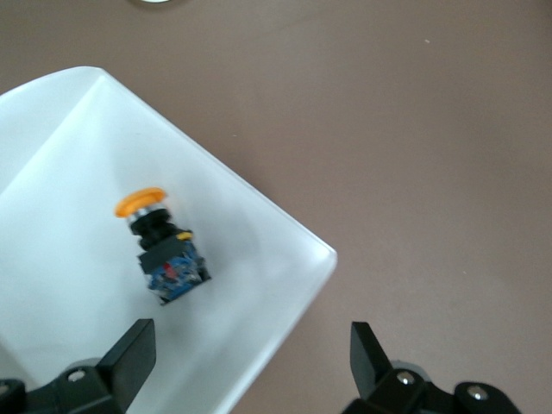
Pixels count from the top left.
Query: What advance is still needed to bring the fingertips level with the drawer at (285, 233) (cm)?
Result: For the fingertips to be even with the drawer at (285, 233), the arm must advance 9.7 cm.
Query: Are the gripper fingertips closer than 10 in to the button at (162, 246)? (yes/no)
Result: yes
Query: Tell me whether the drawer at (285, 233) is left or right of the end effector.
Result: Measured against the claw, the drawer at (285, 233) lies right.
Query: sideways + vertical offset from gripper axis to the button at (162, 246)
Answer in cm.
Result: To center the button at (162, 246) on the tool axis, the gripper moves 7.0 cm left and 2.4 cm up.
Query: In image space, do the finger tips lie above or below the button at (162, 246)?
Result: The finger tips appear below the button at (162, 246) in the picture.
